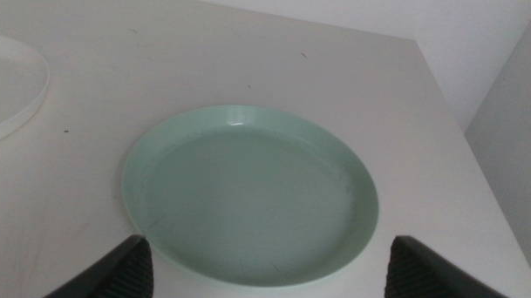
The approach-axis offset between the TCP and the white bowl at (8, 87) is 0.26 meters.
Pointing the fingers straight at the white bowl at (8, 87) calls for a shift of 0.23 meters left and 0.00 meters up.
For the fingertips to be even with the mint green bowl at (250, 192), the arm must advance 0.18 meters.
